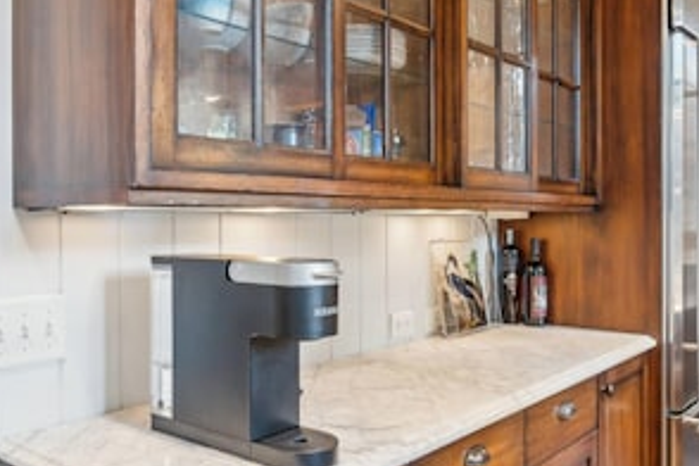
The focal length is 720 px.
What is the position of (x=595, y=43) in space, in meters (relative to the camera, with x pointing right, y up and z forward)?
(0.81, 0.64, 2.56)

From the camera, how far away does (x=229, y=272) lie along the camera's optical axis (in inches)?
46.6

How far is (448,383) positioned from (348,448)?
0.55 m

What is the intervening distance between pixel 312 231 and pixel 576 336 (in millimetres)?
1053

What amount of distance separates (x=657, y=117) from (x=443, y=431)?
154cm

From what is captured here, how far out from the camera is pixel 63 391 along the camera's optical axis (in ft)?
4.38

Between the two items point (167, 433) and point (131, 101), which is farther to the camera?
point (167, 433)

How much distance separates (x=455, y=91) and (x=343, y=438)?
0.89 meters

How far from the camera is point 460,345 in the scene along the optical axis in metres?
2.26

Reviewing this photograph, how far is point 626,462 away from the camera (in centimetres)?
236

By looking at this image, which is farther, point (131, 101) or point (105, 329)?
point (105, 329)

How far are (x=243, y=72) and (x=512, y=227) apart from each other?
175 cm

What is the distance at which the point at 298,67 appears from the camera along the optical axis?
54.2 inches

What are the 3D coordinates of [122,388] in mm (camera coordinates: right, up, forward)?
(-472, -321, 1453)

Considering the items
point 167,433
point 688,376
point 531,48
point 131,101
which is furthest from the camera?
point 688,376

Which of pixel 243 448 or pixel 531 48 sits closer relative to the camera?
pixel 243 448

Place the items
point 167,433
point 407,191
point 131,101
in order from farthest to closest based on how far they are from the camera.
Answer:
point 407,191 → point 167,433 → point 131,101

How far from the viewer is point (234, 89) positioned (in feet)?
4.09

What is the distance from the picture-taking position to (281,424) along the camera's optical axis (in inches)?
48.6

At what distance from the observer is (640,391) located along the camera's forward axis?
2.48 m

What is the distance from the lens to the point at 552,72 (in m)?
2.32

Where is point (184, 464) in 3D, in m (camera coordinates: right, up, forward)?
(-0.27, -0.37, 1.14)

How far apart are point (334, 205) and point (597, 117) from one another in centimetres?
146
